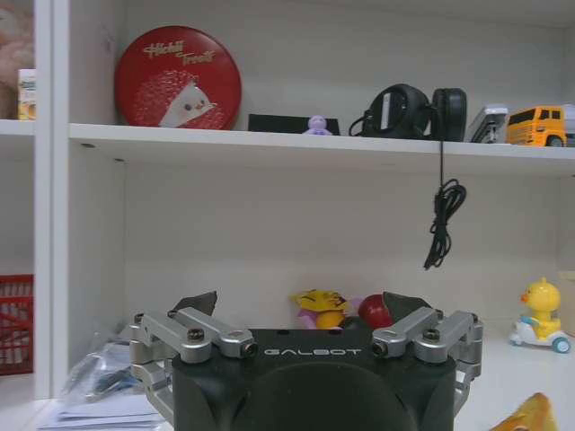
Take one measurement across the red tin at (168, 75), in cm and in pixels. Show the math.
True size ≈ 21.4 cm
Endpoints: (115, 73), (240, 79)
Apparent size = √((240 - 115)² + (79 - 73)²) = 125 px
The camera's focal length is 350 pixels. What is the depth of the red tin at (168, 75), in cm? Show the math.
Depth = focal length × true size / apparent size = 350 × 21.4 / 125 = 59.9 cm
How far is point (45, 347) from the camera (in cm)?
43.8
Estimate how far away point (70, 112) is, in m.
0.442
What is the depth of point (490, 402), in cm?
44.9
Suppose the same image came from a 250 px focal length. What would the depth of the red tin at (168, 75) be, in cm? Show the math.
Depth = focal length × true size / apparent size = 250 × 21.4 / 125 = 42.8 cm
